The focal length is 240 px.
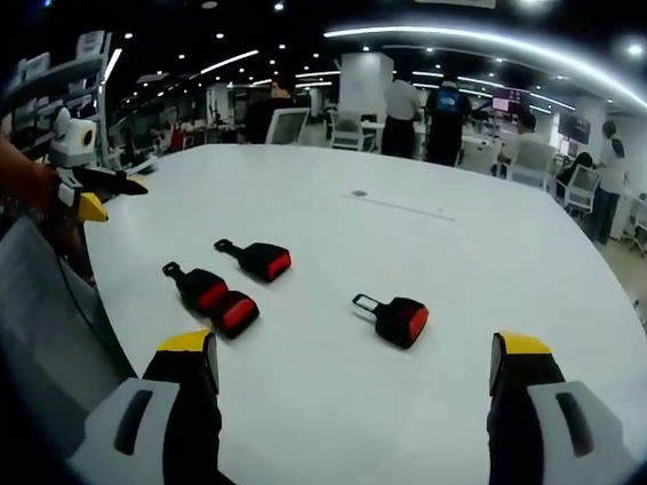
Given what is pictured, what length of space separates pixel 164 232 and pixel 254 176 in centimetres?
42.4

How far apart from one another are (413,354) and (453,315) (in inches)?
3.30

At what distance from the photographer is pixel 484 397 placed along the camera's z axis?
0.160 meters

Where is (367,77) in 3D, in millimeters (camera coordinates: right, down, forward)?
(746, -3030, 3647)

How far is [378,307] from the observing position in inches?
10.42

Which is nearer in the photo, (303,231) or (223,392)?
(223,392)

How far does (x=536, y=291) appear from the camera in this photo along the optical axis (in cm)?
27.3

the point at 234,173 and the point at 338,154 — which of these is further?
the point at 338,154

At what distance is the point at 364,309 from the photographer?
0.278 m

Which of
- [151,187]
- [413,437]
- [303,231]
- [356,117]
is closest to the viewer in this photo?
[413,437]

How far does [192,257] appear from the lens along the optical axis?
0.388m

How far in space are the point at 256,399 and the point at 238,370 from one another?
0.040 metres

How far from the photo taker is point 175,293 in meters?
0.307

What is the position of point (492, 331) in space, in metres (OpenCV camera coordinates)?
(0.203, 0.112, 0.230)

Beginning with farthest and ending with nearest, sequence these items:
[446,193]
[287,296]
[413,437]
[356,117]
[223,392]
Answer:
[356,117], [446,193], [287,296], [223,392], [413,437]

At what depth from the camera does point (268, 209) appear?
55.6 centimetres

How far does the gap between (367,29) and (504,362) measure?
5.345 meters

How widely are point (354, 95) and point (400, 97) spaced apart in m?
2.166

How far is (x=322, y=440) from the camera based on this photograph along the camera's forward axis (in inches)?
5.93

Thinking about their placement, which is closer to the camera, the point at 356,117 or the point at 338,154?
the point at 338,154

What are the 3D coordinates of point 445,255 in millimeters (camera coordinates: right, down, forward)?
(207, 24, 376)

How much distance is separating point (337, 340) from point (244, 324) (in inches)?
4.17

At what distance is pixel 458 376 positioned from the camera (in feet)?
0.619
